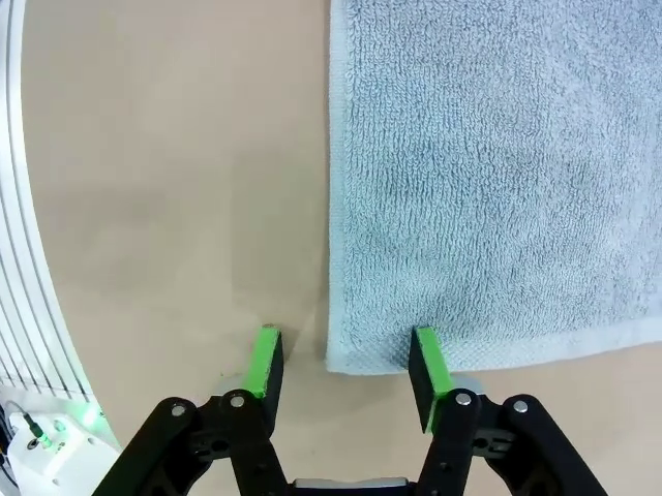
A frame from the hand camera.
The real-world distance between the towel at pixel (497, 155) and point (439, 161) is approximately 0.9 in.
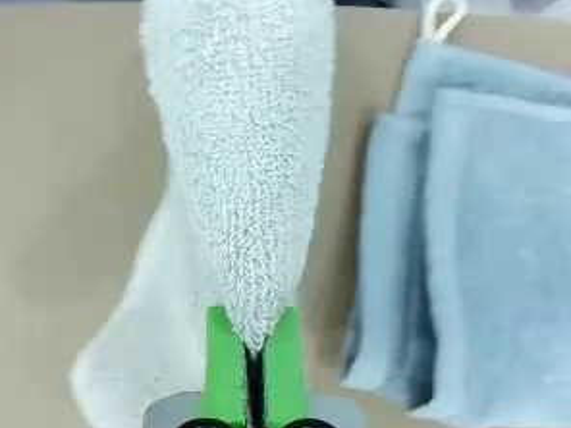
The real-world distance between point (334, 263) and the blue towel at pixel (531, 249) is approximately 4.1 in.
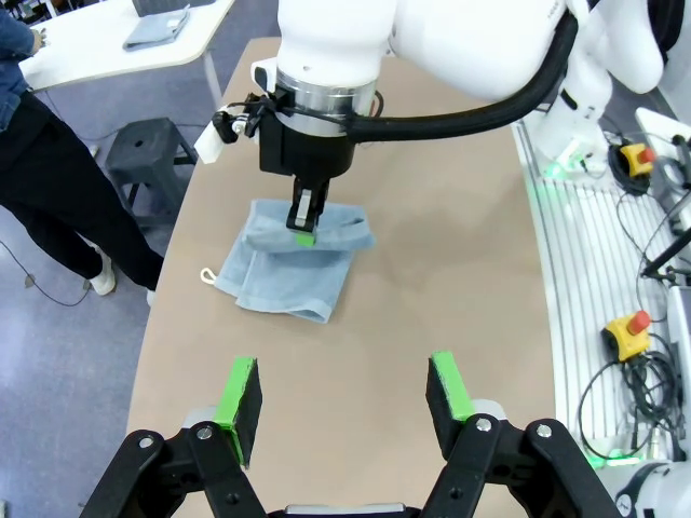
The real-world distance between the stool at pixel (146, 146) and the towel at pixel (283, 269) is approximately 44.1 in.
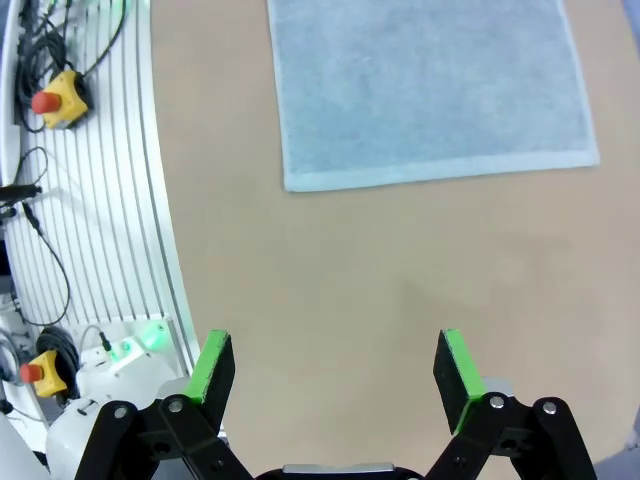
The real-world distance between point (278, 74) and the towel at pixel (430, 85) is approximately 6.0 in.
